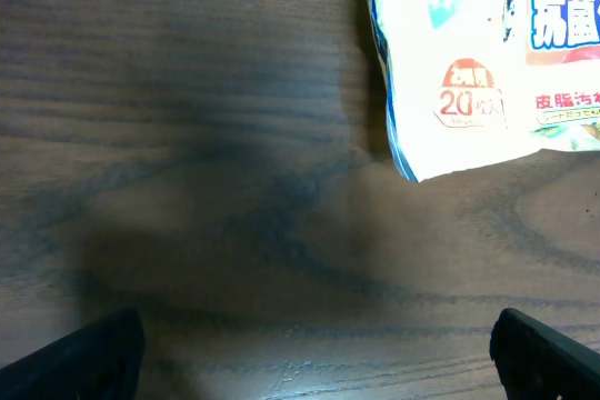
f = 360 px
In the wrist view, how should the gripper be shifted to sit in line with the packet at [523, 77] (centimeters)? Digits only. Positive means right and up. (9.0, 5.2)
Quick check: fingertips to the packet at [523, 77], along the approach axis, how far (centimeters)? Digits only. 9.1
